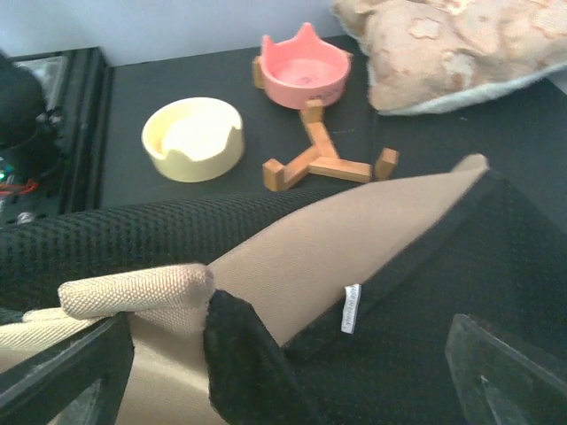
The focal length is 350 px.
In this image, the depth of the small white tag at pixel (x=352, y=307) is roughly 20.2 cm.
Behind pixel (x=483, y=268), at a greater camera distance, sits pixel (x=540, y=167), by 19.7 cm.
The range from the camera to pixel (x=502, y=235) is 26.6 cm.
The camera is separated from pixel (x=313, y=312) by 19.3 cm.
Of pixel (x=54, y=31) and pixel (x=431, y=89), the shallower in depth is pixel (x=431, y=89).
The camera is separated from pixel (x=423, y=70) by 46.4 cm.
